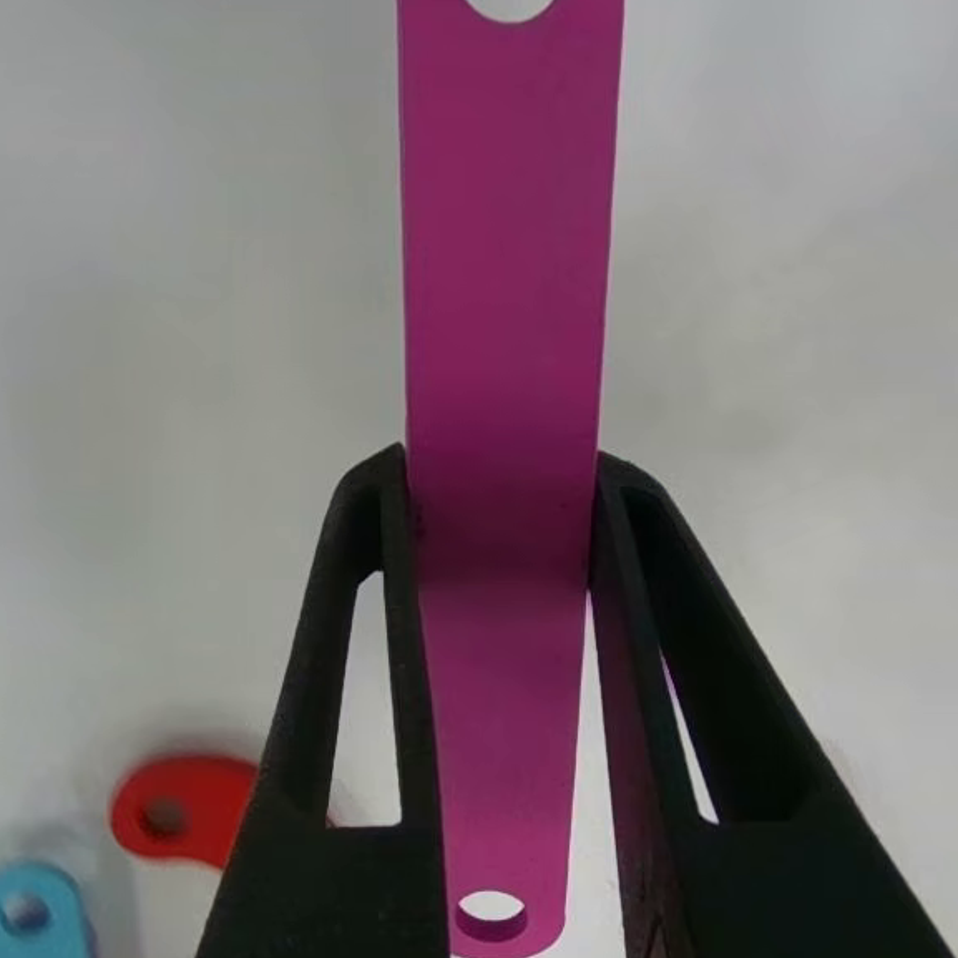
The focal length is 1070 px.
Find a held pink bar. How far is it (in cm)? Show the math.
Pixel: (503, 356)
Opposite edges: (407, 451), (596, 451)
Apparent size = 596 - 407 = 189 px
Physical size: about 2.1 cm
Distance from the camera = focal length * physical size / apparent size = 1070 * 2.1 / 189 = 11.9 cm
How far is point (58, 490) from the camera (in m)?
0.200
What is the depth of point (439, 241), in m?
0.108
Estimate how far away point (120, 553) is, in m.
0.203
